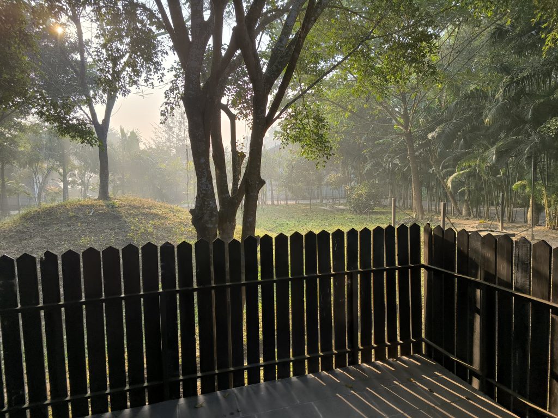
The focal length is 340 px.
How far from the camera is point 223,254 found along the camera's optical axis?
10.7 feet

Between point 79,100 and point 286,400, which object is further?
point 79,100

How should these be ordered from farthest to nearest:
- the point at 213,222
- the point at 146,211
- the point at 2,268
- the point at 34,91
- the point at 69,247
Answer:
the point at 146,211 → the point at 69,247 → the point at 34,91 → the point at 213,222 → the point at 2,268

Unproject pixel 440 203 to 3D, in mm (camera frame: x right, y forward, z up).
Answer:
(13788, 28703, 490)

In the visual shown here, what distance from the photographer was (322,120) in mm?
7398

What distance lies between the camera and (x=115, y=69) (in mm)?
7898

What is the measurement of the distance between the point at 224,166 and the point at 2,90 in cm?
465

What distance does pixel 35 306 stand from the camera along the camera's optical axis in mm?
2791

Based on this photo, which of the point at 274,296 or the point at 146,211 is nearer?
the point at 274,296

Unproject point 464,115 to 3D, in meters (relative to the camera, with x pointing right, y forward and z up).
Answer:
(11.93, 21.62, 6.03)

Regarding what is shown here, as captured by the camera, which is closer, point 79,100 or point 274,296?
point 274,296

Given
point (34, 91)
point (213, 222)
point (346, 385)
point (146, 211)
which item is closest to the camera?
point (346, 385)

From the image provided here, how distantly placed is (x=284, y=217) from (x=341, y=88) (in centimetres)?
1428

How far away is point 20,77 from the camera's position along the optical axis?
266 inches

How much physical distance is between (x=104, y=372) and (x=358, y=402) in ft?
7.59

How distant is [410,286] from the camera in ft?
12.9

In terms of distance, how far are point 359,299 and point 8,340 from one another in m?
3.41

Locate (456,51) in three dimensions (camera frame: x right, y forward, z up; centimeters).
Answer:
(1062, 2000, 941)

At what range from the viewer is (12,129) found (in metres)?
23.0

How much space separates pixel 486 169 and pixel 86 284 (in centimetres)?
2249

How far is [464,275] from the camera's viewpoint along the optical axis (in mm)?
3334

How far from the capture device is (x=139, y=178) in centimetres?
5466

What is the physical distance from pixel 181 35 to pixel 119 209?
12.1m
